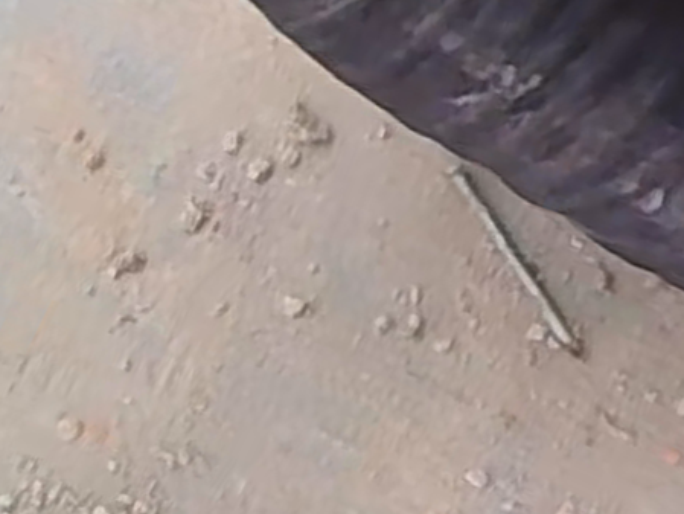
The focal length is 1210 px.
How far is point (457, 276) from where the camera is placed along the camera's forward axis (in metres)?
0.389

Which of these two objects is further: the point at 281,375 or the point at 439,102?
the point at 281,375

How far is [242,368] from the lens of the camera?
0.375 m

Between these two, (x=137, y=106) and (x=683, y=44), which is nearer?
(x=683, y=44)

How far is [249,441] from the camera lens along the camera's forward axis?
36.6cm

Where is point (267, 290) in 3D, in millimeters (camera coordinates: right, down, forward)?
(-24, 11, 387)

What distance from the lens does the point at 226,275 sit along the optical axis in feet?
1.278

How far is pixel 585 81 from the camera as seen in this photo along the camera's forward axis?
25.4 cm

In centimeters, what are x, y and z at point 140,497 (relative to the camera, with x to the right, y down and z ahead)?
(-5.9, 7.1, 35.8)

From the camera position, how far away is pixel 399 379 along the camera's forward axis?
0.375 m

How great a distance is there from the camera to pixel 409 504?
14.11 inches

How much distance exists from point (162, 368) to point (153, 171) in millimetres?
70

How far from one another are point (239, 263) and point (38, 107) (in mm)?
94

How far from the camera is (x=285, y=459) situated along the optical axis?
1.197 ft

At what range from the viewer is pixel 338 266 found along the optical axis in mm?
391

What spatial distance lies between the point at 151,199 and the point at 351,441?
0.346 feet

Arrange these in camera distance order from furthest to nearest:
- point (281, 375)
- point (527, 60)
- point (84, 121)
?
point (84, 121) → point (281, 375) → point (527, 60)

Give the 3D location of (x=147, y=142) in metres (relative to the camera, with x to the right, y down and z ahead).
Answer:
(-0.066, -0.039, 0.410)

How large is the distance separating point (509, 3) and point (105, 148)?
196 millimetres

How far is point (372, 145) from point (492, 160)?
5.60 inches

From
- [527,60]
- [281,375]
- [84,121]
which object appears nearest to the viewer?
[527,60]

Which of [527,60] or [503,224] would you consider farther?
[503,224]

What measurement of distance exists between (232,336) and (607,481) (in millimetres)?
122
